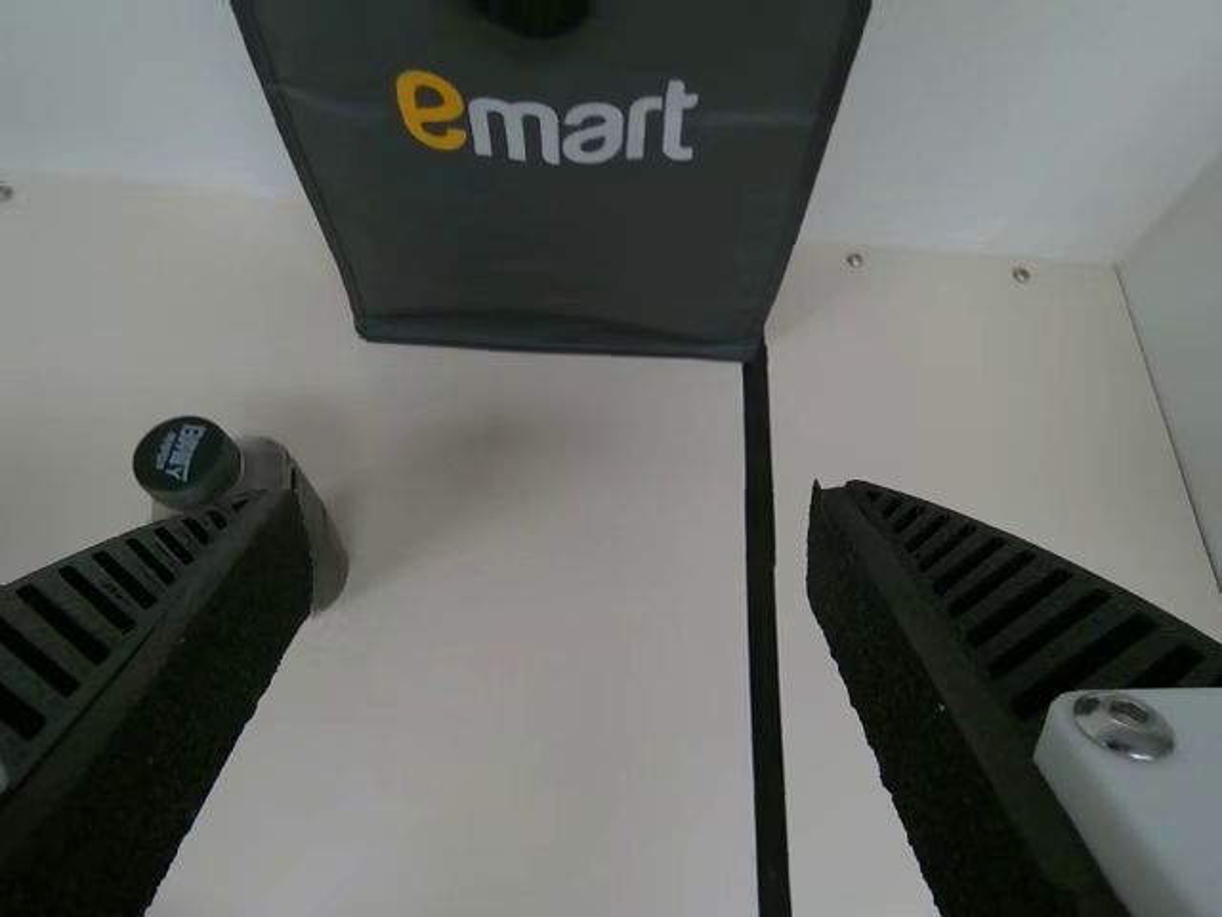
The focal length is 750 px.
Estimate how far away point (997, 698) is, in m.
0.071
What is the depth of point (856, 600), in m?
0.096
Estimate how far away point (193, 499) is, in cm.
32.2
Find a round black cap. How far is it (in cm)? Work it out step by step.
Pixel: (184, 463)
Endpoints: (153, 497), (221, 430)
Size in the image = sqrt((221 - 153)^2 + (497 - 430)^2) = 95 px
Real size ≈ 3.9 cm
Distance from the camera = focal length * real size / size in the image = 750 * 3.9 / 95 = 30.8 cm
